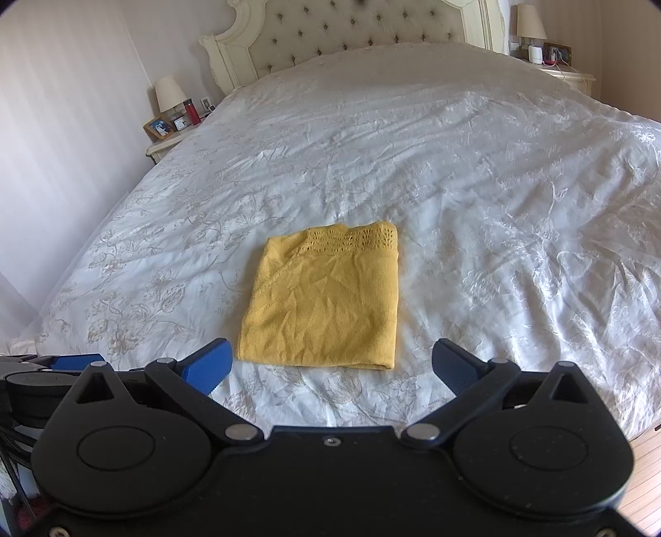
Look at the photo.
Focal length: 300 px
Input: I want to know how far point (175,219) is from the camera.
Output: Around 693mm
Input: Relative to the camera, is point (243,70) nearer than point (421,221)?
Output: Nope
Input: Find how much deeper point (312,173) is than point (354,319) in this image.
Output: Around 305mm
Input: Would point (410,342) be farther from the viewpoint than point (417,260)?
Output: Nope
